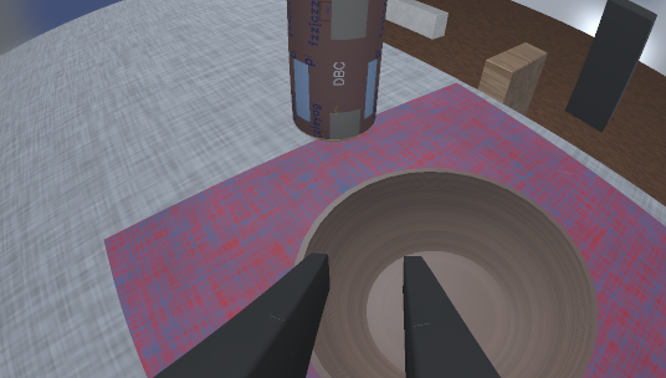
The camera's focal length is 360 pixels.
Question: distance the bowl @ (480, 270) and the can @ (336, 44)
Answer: 15.5 cm.

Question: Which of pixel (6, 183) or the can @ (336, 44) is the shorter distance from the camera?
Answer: The can @ (336, 44).

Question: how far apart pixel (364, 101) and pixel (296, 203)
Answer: 8.4 cm.

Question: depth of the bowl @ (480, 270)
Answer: 18.0 cm.

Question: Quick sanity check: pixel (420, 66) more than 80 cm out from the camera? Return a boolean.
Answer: False

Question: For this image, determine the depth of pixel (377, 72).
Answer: 23.5 cm.

